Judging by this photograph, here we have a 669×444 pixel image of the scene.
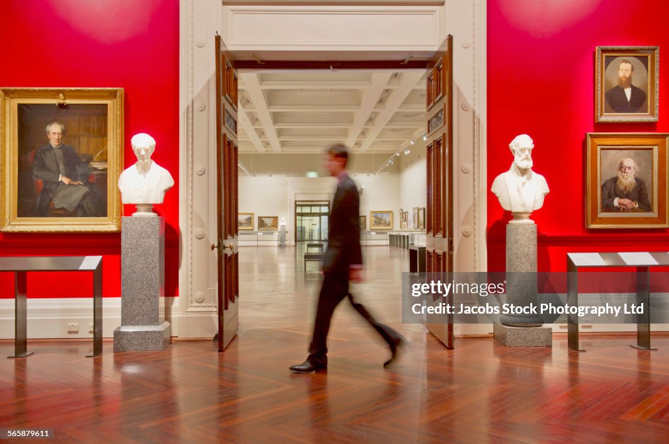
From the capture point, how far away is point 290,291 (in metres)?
8.71

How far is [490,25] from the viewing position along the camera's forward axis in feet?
17.8

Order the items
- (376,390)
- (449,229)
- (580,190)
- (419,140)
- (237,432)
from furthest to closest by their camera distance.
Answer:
(419,140) → (580,190) → (449,229) → (376,390) → (237,432)

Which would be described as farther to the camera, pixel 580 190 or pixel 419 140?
pixel 419 140

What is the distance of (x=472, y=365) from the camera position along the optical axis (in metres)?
4.17

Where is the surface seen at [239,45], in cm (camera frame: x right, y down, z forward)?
(-102, -190, 531)

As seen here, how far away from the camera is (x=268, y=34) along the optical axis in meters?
5.32

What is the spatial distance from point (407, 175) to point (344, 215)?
787 inches

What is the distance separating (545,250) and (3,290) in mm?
5904

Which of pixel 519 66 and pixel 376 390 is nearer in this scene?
pixel 376 390

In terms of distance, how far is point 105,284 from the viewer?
208 inches

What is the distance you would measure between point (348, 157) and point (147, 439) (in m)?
2.35

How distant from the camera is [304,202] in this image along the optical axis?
989 inches

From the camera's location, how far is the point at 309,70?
233 inches

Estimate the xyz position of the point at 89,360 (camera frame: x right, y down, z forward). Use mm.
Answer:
(-2198, 1246, 4414)

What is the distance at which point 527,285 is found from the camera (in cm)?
488

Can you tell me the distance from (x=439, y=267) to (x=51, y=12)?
494 cm

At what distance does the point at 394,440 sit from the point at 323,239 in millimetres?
22956

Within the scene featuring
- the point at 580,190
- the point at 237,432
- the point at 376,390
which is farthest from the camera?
the point at 580,190

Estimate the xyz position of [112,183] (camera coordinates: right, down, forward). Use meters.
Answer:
(-2.37, -0.41, 5.24)

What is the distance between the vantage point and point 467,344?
16.4ft

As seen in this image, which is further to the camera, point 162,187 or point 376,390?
point 162,187

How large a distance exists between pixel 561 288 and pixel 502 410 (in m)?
2.77
